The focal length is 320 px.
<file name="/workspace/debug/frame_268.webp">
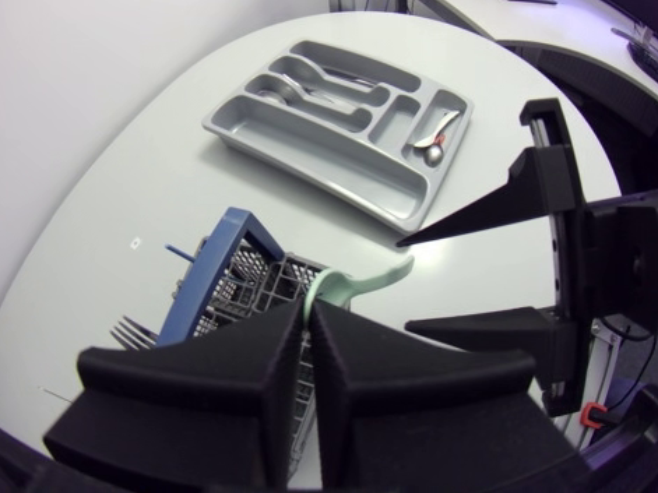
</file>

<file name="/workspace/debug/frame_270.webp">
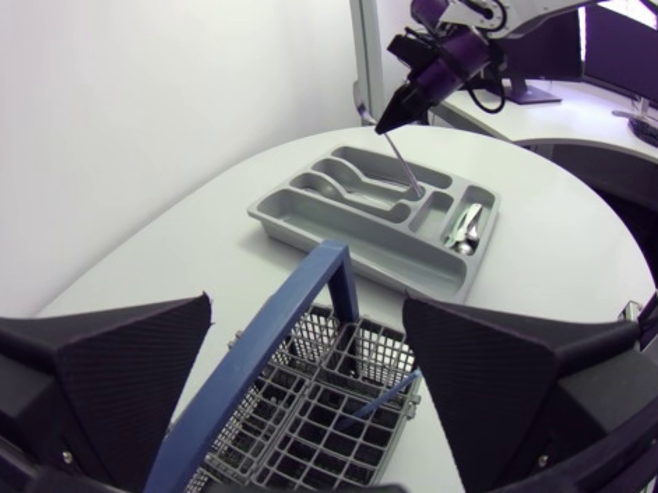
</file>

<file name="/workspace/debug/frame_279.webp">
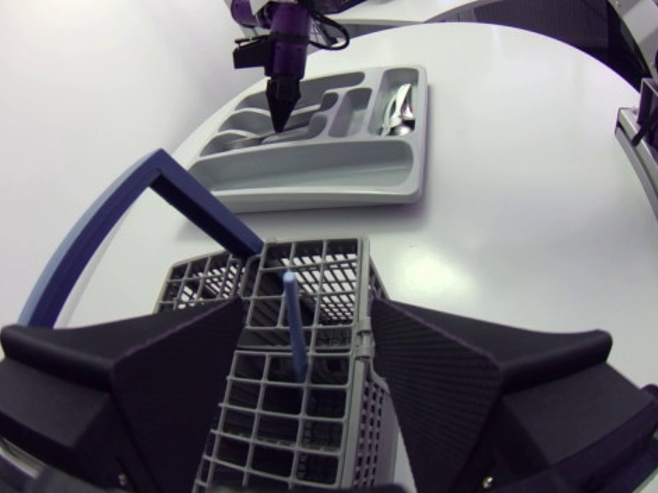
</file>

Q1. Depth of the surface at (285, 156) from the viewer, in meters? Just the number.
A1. 0.399

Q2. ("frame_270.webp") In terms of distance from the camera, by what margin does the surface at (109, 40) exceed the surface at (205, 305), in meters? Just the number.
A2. 0.301

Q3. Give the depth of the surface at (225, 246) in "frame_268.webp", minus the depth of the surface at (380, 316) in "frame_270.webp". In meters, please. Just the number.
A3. -0.223

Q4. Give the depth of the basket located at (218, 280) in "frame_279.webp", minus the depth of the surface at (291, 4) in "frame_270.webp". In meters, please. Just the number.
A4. -0.553

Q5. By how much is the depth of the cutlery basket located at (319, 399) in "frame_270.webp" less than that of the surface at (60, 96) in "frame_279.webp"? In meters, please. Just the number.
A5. 0.223

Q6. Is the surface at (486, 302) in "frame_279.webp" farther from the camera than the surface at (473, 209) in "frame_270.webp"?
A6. Nope.

